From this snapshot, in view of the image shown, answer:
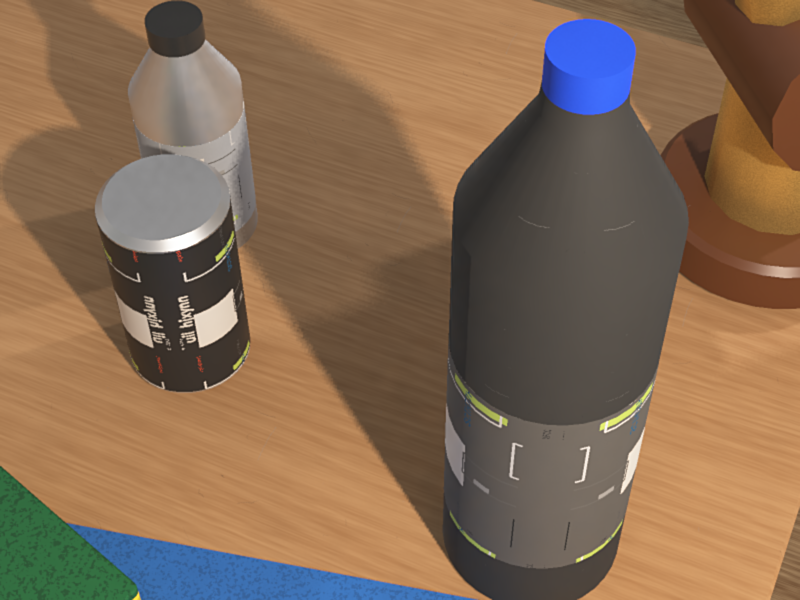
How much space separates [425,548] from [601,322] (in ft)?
0.76

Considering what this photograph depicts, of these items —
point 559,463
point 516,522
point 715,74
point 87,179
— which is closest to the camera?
point 559,463

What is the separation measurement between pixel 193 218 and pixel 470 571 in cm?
21.5

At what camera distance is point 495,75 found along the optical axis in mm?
931

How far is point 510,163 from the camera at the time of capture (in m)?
0.50

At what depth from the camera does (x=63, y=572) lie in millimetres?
656

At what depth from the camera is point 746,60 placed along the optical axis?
70.4 centimetres

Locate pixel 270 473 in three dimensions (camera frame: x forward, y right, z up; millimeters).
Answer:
(737, -67, -90)

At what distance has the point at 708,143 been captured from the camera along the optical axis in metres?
0.84

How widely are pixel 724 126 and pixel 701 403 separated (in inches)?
5.94

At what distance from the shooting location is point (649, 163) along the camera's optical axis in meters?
0.50

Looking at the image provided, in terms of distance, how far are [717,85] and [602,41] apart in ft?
1.55

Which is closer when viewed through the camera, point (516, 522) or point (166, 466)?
point (516, 522)

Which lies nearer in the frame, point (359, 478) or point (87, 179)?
point (359, 478)

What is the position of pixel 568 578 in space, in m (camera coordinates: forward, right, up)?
(0.665, 0.079, -0.130)

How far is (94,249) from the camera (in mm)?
836

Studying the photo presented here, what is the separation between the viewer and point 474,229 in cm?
51.7
